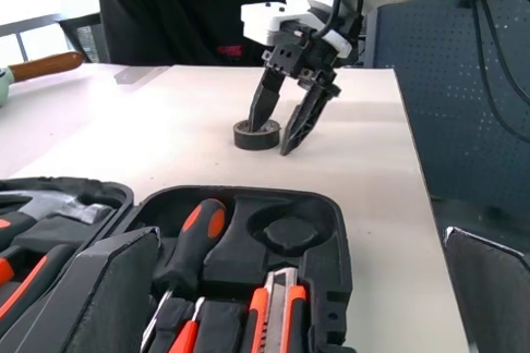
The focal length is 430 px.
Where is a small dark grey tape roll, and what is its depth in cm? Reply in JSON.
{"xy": [263, 140], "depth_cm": 44.7}
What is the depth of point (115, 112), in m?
0.58
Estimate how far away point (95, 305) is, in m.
0.07
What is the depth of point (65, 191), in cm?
33.0
